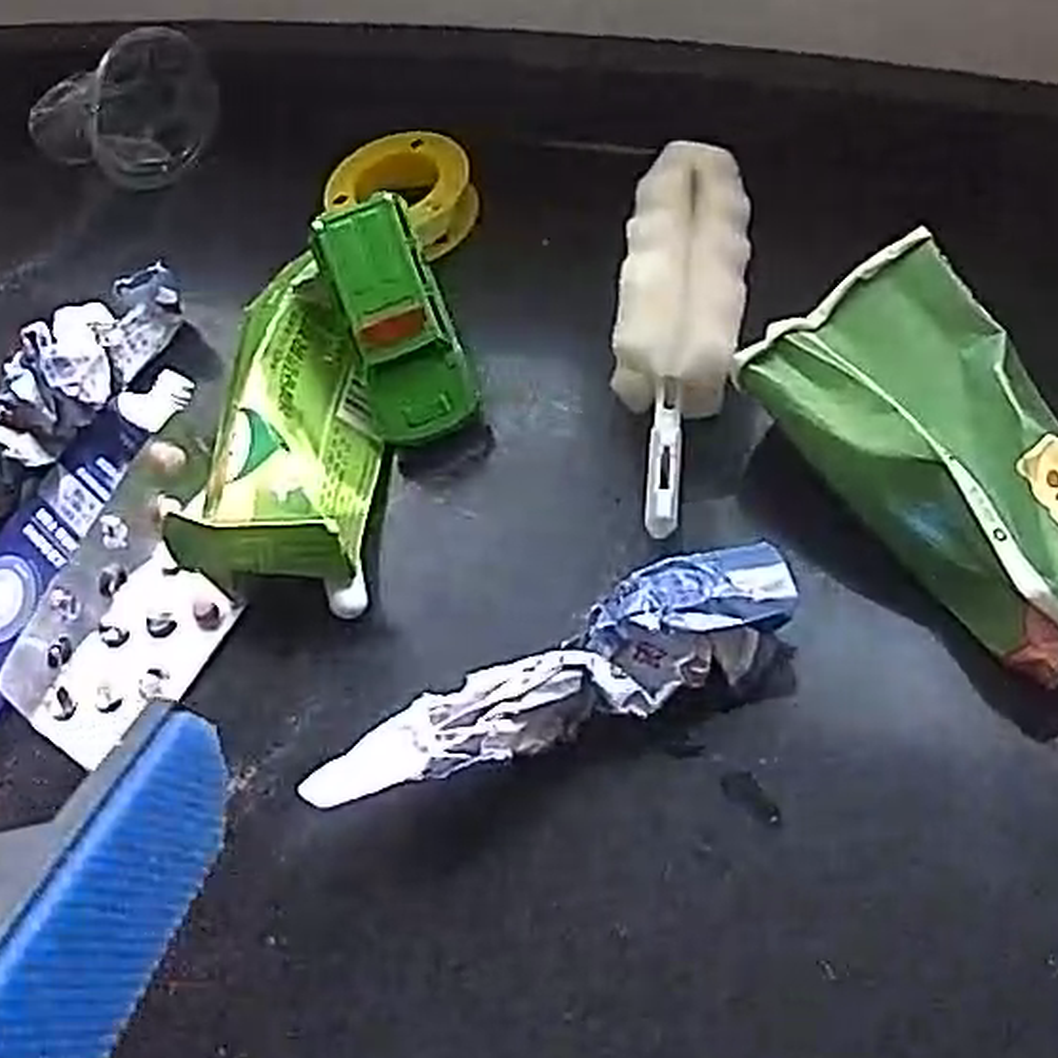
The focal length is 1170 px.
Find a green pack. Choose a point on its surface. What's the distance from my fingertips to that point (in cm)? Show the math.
Where the fingertips would meet: at (713, 701), depth: about 12.9 cm
Green pack: at (910, 400), depth: about 32.0 cm
Ahead = object depth - fingertip depth = 32.0 - 12.9 = 19.1 cm
Right of the fingertips: about 5.6 cm
Down from the fingertips: about -3.1 cm
Total distance = sqrt(ahead^2 + right^2 + down^2) = sqrt(19.1^2 + 5.6^2 + (-3.1)^2) = 20.1 cm
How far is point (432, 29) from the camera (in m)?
0.45
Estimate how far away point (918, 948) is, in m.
0.27
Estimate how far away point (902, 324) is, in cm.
33.2
